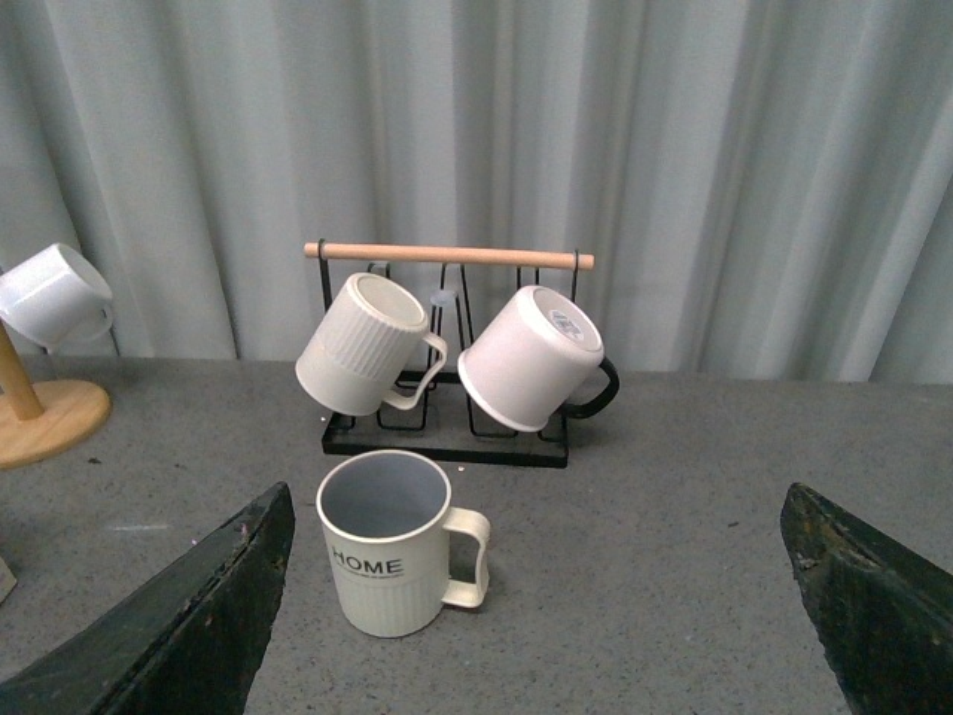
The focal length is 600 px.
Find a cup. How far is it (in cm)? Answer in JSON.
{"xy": [368, 334], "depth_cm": 46.3}
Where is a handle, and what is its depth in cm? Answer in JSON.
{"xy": [468, 522], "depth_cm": 36.7}
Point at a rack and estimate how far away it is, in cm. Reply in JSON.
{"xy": [432, 428], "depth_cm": 58.4}
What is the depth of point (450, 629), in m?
0.40
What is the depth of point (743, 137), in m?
0.59
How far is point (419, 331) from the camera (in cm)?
47.9
